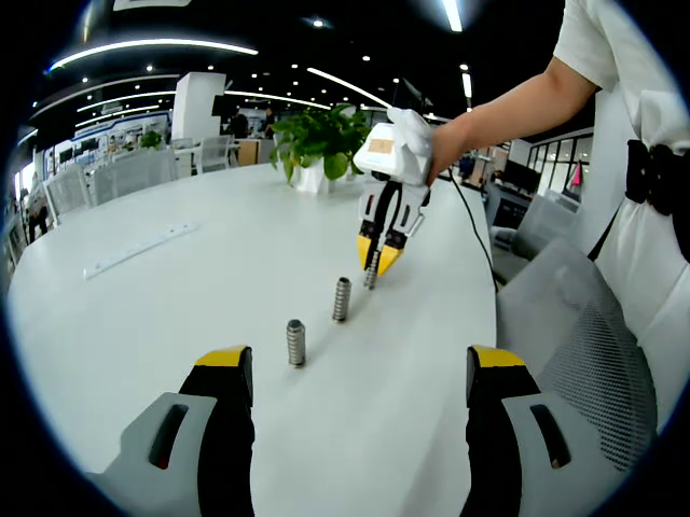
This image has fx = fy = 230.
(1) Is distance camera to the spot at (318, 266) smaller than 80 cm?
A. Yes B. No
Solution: A. Yes
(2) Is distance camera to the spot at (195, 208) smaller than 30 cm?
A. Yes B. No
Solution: B. No
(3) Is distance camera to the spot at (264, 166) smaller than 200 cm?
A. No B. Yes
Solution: B. Yes
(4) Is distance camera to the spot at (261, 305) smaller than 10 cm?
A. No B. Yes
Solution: A. No
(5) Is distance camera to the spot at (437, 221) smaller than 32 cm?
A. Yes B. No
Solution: B. No
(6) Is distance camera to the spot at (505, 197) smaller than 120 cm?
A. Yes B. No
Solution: B. No
